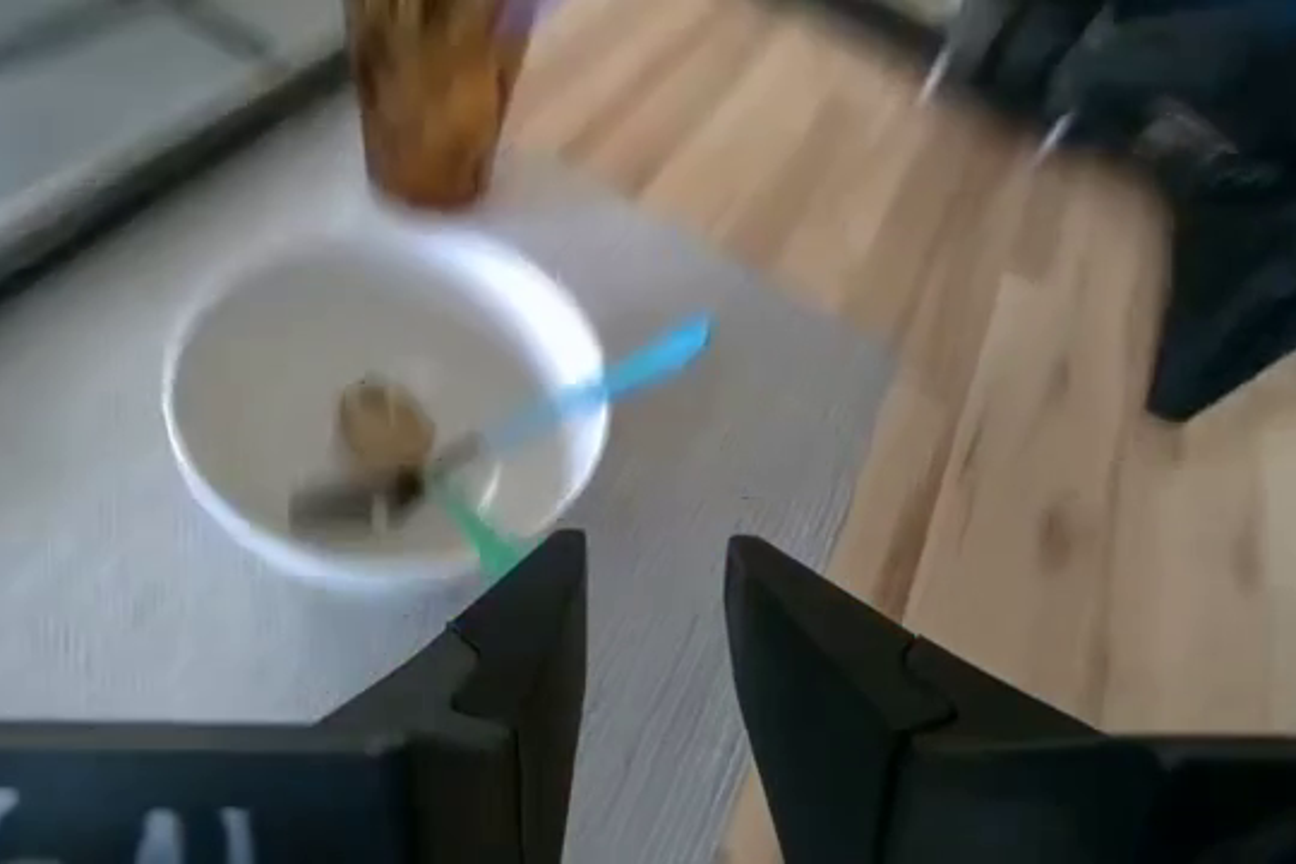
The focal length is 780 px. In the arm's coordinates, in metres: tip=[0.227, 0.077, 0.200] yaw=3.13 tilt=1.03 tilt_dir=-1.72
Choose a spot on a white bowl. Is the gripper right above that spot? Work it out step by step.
White bowl: pixel (272, 373)
Where the gripper would land: (500, 853)
Offset right in the image ≈ -0.109 m
Offset up in the image ≈ 0.157 m
Image right, in the arm's axes = (cos(yaw), sin(yaw)) = (cos(3.13), sin(3.13)) = (-1.000, 0.012)
Image up, in the arm's axes = (-sin(yaw), cos(yaw)) = (-0.012, -1.000)
Move = offset right * image right + offset up * image up = -0.109 * (-1.000, 0.012) + 0.157 * (-0.012, -1.000) = (0.107, -0.158) m
Target = tip + move = (0.227, 0.077) + (0.107, -0.158) = (0.334, -0.081) m
Length of the move = sqrt(0.107^2 + (-0.158)^2) = 0.191 m
Lined up (within 0.02 m)? 0.191 >= 0.02, so no
